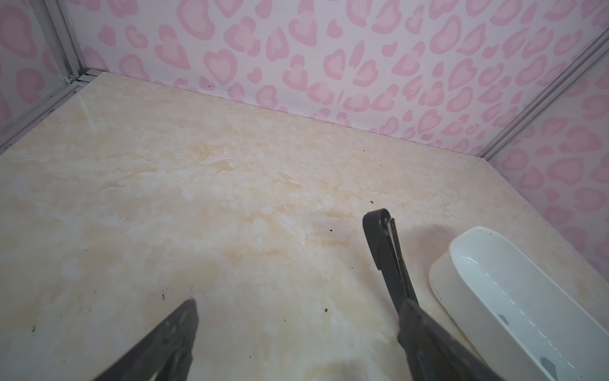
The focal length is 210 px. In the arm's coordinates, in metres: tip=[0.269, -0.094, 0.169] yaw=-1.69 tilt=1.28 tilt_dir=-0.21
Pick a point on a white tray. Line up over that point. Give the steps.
White tray: at (533, 335)
Going straight down, the gripper lands at: (245, 373)
Gap right in the image ≈ 0.419 m
Gap up in the image ≈ 0.051 m
Image right, in the arm's axes = (cos(yaw), sin(yaw)) = (cos(-1.69), sin(-1.69)) = (-0.119, -0.993)
Image up, in the arm's axes = (-sin(yaw), cos(yaw)) = (0.993, -0.119)
Move = gap right × image right + gap up × image up = 0.419 × (-0.119, -0.993) + 0.051 × (0.993, -0.119) = (0.001, -0.422) m
Target = tip + move = (0.269, -0.094) + (0.001, -0.422) = (0.270, -0.516) m
Distance to move = √(0.001² + (-0.422)²) = 0.422 m
Lined up already (within 0.02 m)? 0.422 ≥ 0.02, so no
